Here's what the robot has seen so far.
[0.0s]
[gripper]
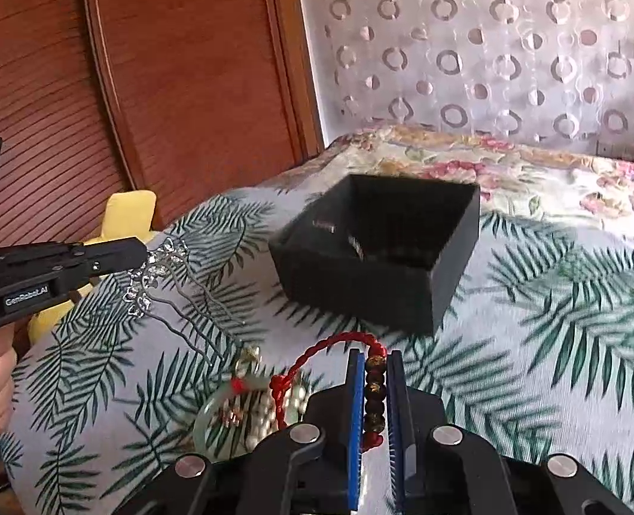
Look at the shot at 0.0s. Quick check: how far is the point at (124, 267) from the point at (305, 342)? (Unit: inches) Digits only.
5.4
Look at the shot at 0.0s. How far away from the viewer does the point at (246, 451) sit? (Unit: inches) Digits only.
7.7
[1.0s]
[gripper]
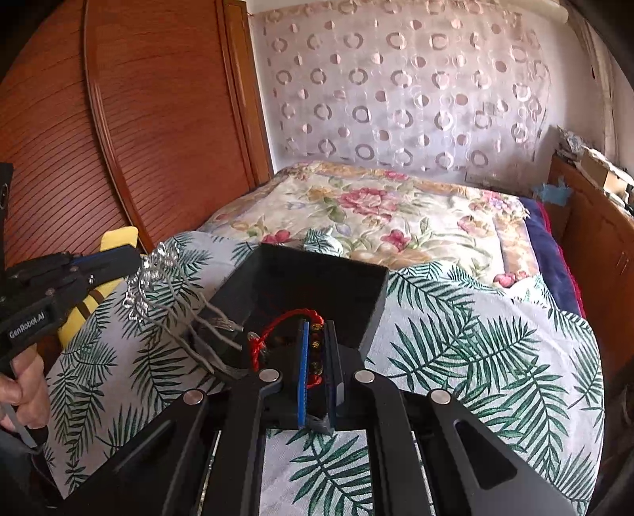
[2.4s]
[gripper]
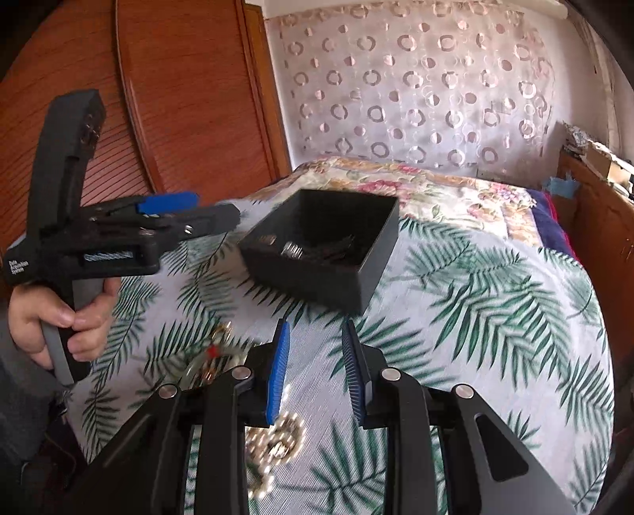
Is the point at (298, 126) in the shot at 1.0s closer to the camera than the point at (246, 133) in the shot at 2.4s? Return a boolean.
False
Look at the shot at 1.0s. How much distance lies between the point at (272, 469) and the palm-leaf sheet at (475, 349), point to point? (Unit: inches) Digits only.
7.7
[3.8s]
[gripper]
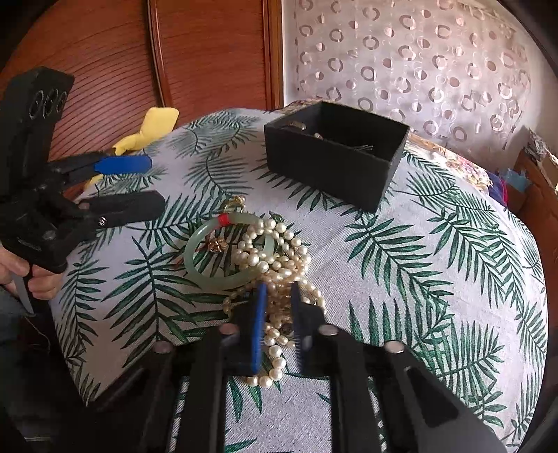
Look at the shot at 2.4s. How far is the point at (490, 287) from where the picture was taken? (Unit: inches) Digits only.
7.9
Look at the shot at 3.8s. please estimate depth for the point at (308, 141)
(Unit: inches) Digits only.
7.0
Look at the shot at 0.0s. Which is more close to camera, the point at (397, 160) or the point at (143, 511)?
point at (143, 511)
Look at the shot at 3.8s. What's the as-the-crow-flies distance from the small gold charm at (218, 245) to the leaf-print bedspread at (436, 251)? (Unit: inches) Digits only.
7.5
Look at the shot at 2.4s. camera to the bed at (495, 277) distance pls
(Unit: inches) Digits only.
8.2
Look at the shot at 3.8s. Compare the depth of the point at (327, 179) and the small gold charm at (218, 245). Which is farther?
point at (327, 179)
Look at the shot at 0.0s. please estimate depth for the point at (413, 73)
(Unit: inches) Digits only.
75.2
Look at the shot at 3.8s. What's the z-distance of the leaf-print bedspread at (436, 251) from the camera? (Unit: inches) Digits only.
6.1
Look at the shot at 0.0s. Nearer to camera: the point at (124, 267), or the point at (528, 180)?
point at (124, 267)
